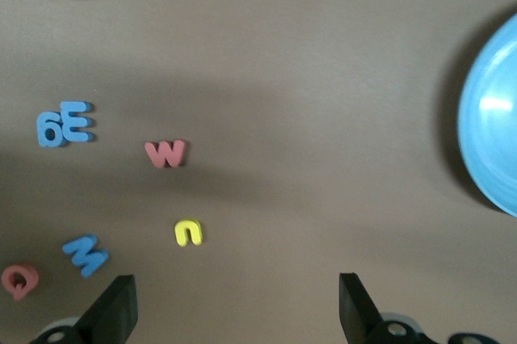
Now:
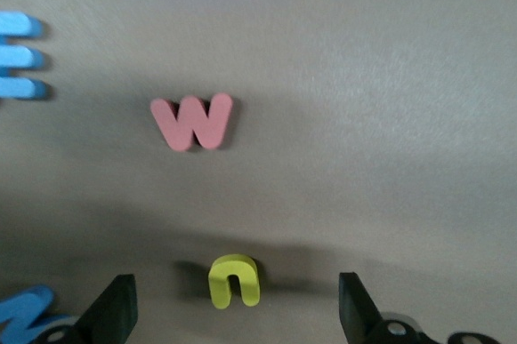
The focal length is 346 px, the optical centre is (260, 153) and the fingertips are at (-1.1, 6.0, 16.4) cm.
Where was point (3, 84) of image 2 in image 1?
[73, 135]
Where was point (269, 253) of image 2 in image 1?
[207, 216]
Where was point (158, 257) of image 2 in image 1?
[149, 219]
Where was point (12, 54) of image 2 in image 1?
[77, 121]
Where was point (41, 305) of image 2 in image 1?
[91, 243]
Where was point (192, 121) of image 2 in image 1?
[164, 153]
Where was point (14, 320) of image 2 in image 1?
[79, 251]
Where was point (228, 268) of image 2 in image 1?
[184, 225]
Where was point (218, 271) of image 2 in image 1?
[179, 226]
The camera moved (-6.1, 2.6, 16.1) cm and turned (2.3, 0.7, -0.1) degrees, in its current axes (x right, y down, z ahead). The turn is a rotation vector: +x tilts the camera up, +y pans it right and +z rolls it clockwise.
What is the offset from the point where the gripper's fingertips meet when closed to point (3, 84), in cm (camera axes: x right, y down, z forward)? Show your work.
In image 1: (73, 135)
Lens distortion: small
Corrected for the turn = (73, 135) rotated by (-2.3, -0.7, 0.1) degrees = (68, 148)
Disparity in x = 68 − 3 = 65 px
Pixels from centre = 68 − 260 = -192 px
Depth = (focal length × move right − pixels from centre × move ahead) ÷ disparity = (346 × (-6.1) − (-192) × 16.1) ÷ 65 = (-2110.6 − (-3091.2)) ÷ 65 = 980.6 ÷ 65 = 15.1 cm
Right of the camera ≈ -11.4 cm
Down from the camera ≈ -3.0 cm
Offset = (right, down, depth) − fingertips = (-11.4, -3.0, 15.1) − (-1.1, 6.0, 16.4) = (-10.3, -9.0, -1.3) cm
Would the fingertips close on that exact spot? no
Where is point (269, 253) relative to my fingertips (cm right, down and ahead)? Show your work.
In image 1: (207, 216)
Lens distortion: small
Corrected for the turn = (207, 216) rotated by (-2.3, -0.7, 0.1) degrees = (202, 231)
Disparity in x = 202 − 269 = -67 px
Pixels from centre = 202 − 260 = -58 px
Depth = (focal length × move right − pixels from centre × move ahead) ÷ disparity = (346 × (-6.1) − (-58) × 16.1) ÷ (-67) = (-2110.6 − (-933.8)) ÷ (-67) = -1176.8 ÷ (-67) = 17.6 cm
Right of the camera = (x − centre x) × depth ÷ focal length = (269 − 260) × 17.6 ÷ 346 = 0.5 cm
Down from the camera = (y − centre y) × depth ÷ focal length = (253 − 153) × 17.6 ÷ 346 = 5.1 cm
Offset = (right, down, depth) − fingertips = (0.5, 5.1, 17.6) − (-1.1, 6.0, 16.4) = (1.6, -0.9, 1.2) cm
Would the fingertips close on that exact spot? maybe
